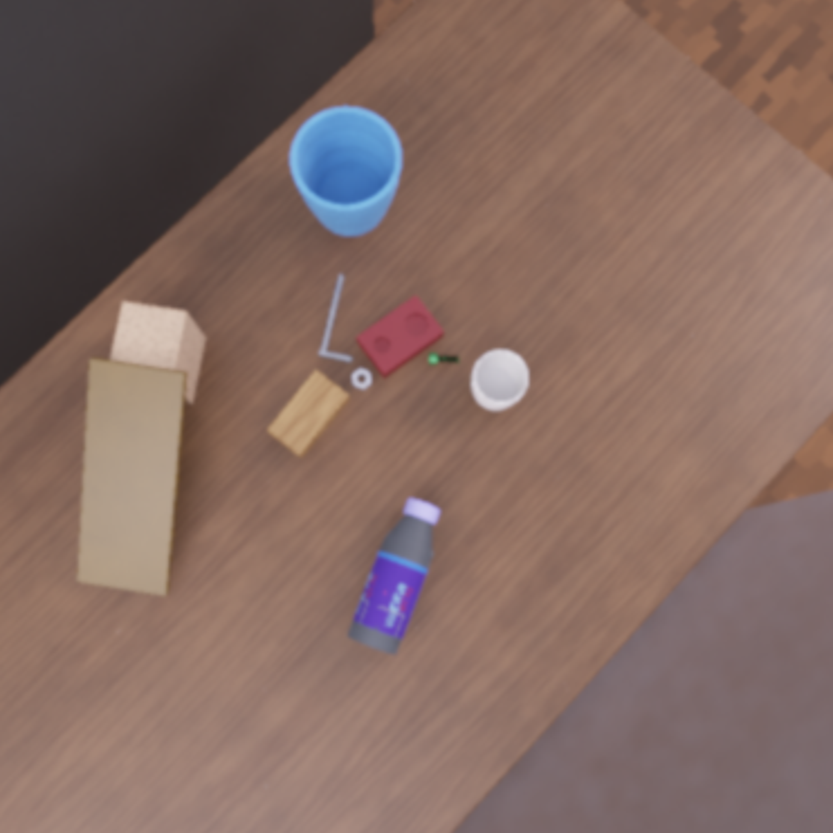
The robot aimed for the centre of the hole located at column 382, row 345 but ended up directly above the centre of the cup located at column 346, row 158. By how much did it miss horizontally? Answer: 15.4cm.
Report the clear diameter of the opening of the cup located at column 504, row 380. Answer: 4.6cm.
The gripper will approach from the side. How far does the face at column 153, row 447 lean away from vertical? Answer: 66 degrees.
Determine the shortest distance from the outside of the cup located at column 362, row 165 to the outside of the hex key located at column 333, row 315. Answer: 4.0cm.
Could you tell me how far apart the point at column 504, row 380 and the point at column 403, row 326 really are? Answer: 10.8cm.
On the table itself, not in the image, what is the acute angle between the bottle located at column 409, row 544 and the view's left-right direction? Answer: 69 degrees.
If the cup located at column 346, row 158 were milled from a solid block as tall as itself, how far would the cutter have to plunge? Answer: 8.3cm.
